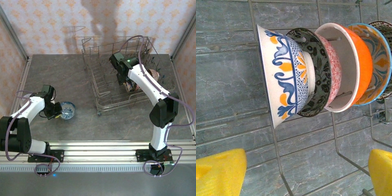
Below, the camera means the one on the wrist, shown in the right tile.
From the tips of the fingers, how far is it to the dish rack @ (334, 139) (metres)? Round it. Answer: 0.25 m
